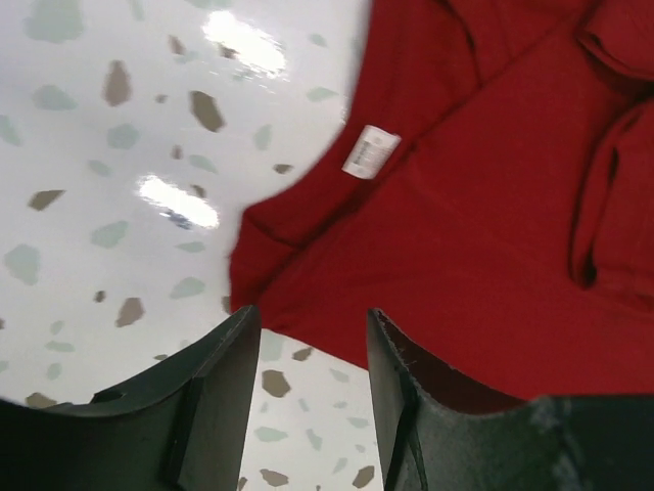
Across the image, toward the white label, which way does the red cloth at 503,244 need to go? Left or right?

left

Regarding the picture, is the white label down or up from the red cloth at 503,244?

up

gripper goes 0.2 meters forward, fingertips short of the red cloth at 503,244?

no

